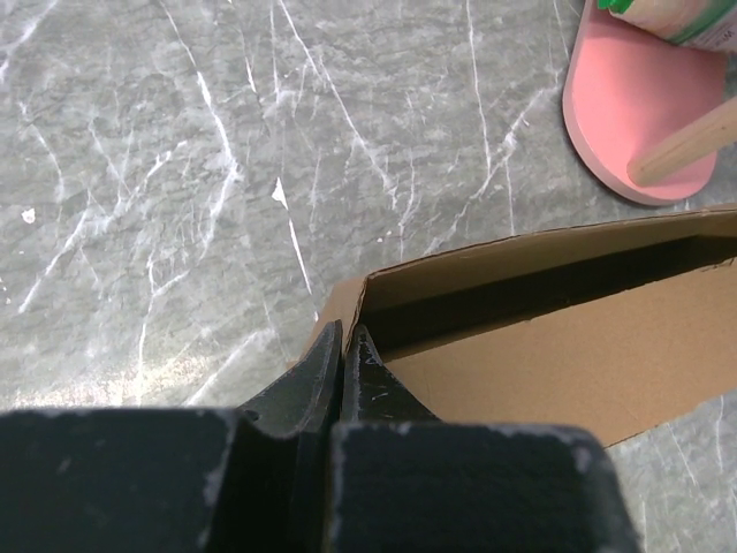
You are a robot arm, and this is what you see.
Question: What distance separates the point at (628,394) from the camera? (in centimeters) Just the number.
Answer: 20.8

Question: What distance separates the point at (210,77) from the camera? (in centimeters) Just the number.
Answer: 37.7

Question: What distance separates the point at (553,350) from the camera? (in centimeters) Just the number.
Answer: 19.9

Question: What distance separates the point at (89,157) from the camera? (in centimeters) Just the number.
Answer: 33.7

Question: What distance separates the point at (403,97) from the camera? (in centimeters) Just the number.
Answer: 42.2

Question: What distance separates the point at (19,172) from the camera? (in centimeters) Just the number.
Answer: 32.2

